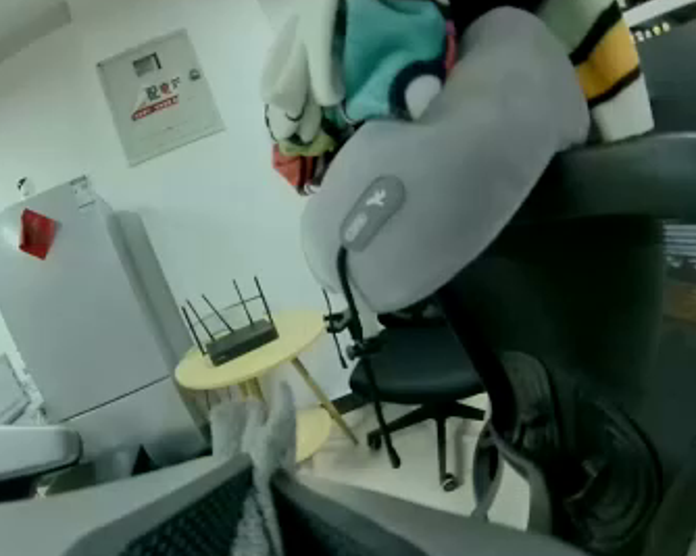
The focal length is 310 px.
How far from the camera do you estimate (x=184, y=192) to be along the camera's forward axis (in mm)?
1296

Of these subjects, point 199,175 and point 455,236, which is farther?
point 199,175

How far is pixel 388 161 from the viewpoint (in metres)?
0.17

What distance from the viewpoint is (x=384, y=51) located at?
0.15m

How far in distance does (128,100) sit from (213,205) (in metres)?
0.68

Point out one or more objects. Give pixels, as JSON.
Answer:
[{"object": "crumpled grey cloth", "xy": [244, 527]}]

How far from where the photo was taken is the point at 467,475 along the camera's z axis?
3.686 feet

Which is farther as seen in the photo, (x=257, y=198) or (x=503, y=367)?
(x=257, y=198)

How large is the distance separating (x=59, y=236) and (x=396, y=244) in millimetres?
1229

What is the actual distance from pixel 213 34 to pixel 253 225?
3.352ft

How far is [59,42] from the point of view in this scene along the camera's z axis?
979 millimetres

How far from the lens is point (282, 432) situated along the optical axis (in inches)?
4.21

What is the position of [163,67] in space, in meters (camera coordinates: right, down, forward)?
(-0.823, -1.053, 1.196)

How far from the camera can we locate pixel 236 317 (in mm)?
1415

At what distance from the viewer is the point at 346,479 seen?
1.24 meters

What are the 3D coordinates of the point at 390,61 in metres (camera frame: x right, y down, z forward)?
(0.027, -0.111, 0.151)

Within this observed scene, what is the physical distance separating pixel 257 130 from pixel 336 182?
141.8cm

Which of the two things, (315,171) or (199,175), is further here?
(199,175)
